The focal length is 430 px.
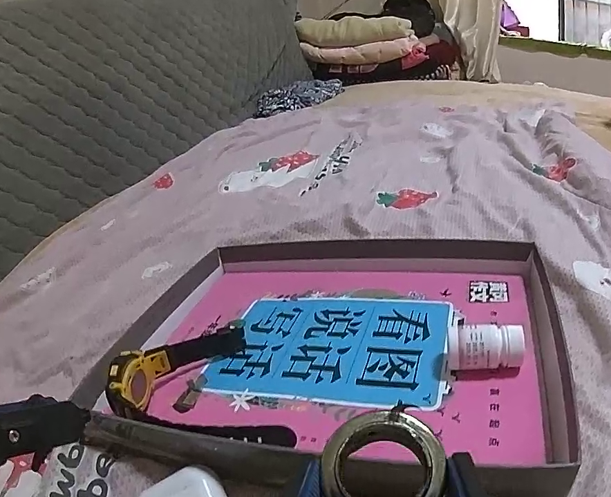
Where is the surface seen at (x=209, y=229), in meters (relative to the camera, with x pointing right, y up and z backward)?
(-0.123, 0.027, -0.538)

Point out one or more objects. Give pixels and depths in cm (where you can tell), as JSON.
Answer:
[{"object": "white earbud case", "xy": [182, 495], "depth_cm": 19.0}, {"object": "shiny metal ring", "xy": [384, 477]}, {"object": "grey padded headboard", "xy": [10, 115]}, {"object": "white pill bottle", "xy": [486, 346], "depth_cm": 22.3}]

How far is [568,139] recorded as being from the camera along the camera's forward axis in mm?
571

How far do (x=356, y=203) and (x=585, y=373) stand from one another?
1.102 feet

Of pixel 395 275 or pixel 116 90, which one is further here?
pixel 116 90

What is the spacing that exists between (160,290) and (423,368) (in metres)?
0.291

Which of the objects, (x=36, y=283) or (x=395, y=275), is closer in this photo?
(x=395, y=275)

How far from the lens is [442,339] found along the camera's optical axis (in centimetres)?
27.1

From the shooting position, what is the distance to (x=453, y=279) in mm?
339

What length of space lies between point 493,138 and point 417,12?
2113 mm

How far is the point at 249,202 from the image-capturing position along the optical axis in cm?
58.3

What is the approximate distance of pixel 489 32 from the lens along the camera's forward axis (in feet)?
6.939

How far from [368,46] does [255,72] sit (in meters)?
0.596

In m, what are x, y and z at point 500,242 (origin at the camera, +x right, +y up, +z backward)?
(0.159, 0.010, -0.327)

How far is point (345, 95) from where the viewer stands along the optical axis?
1.559 metres

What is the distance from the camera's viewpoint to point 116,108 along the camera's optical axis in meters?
0.904

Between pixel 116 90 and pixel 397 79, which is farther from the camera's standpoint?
pixel 397 79

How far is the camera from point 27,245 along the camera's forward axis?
26.82 inches
